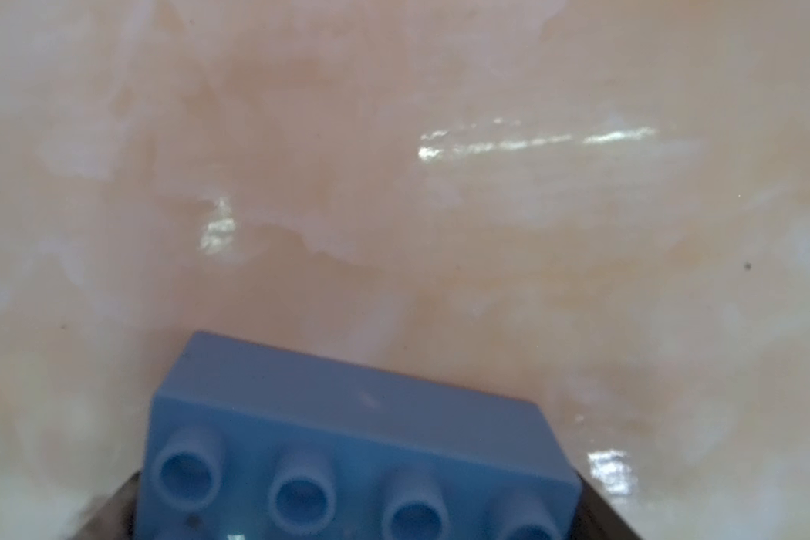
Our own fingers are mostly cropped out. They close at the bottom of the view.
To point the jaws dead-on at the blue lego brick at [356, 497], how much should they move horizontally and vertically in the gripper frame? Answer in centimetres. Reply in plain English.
Just 0.2 cm right and 2.1 cm up.
